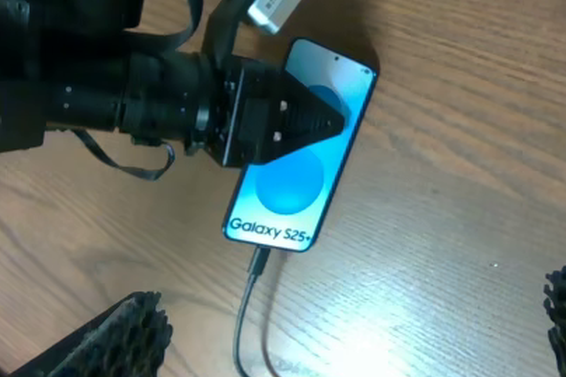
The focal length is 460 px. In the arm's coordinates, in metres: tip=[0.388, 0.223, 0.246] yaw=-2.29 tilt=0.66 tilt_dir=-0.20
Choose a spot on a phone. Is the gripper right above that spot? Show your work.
Phone: at (279, 205)
Where the gripper would land: (466, 244)
Gap right in the picture ≈ -0.136 m
Gap up in the picture ≈ 0.028 m
Picture right, in the arm's axes = (cos(yaw), sin(yaw)) = (cos(-2.29), sin(-2.29)) = (-0.659, -0.752)
Picture up, in the arm's axes = (-sin(yaw), cos(yaw)) = (0.752, -0.659)
Move = gap right × picture right + gap up × picture up = -0.136 × (-0.659, -0.752) + 0.028 × (0.752, -0.659) = (0.111, 0.084) m
Goal = tip + move = (0.388, 0.223) + (0.111, 0.084) = (0.499, 0.307) m
Distance to move = √(0.111² + 0.084²) = 0.139 m
Lined up (within 0.02 m)? 0.139 ≥ 0.02, so no
